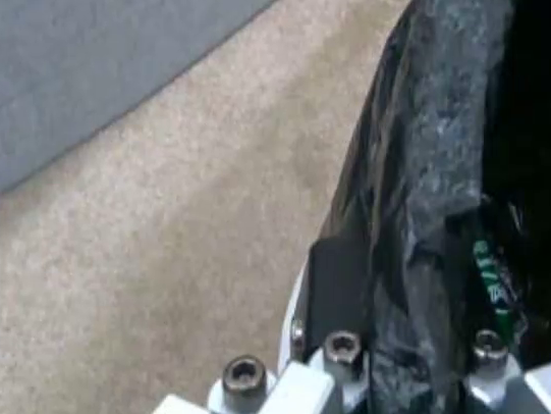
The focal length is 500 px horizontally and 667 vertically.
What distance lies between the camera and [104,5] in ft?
1.544

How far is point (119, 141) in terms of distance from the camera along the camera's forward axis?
0.539 meters

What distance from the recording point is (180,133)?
54.5 cm

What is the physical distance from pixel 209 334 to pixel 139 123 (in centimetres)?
20.1

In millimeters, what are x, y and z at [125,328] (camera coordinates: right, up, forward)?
(-128, -80, 448)

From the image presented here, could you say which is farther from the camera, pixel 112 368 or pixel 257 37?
pixel 257 37

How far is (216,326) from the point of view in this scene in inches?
17.69

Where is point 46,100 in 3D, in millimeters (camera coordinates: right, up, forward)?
(-206, 72, 480)

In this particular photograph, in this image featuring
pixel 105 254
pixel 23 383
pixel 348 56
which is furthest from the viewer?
pixel 348 56

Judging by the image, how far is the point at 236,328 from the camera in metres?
0.448

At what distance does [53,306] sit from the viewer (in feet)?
1.495

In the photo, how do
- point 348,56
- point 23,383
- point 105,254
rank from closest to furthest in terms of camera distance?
1. point 23,383
2. point 105,254
3. point 348,56

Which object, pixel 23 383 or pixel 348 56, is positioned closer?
pixel 23 383

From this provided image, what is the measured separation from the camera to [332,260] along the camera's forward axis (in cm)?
11.5

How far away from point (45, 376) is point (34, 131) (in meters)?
0.171

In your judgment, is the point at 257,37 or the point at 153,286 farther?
the point at 257,37

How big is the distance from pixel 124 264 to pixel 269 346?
0.146 meters

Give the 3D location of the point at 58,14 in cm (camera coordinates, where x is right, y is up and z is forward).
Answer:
(-18.0, 12.1, 44.6)

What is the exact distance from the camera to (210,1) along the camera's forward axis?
0.554 meters

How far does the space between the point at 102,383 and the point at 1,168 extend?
0.603 feet

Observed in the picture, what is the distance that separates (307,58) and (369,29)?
93 millimetres

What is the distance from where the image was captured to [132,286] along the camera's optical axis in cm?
46.6

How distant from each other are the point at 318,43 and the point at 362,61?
57 mm
